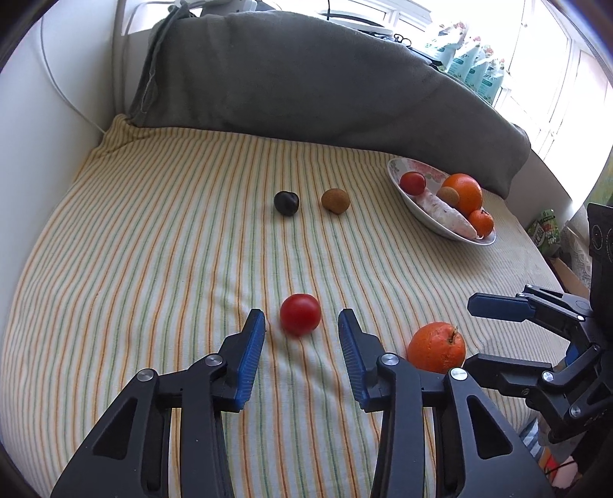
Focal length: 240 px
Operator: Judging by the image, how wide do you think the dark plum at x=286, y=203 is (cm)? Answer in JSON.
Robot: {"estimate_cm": 2.4}
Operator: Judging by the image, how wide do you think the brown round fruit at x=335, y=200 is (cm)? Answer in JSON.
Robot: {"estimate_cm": 2.8}
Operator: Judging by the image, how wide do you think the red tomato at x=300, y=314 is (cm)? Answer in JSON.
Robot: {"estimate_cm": 2.4}
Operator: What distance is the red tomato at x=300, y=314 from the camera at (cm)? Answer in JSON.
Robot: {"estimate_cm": 12.9}
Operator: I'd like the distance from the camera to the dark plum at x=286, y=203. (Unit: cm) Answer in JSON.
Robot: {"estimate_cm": 20.6}
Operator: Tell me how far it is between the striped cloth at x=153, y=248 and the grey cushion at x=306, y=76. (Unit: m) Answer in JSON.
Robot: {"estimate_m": 0.270}
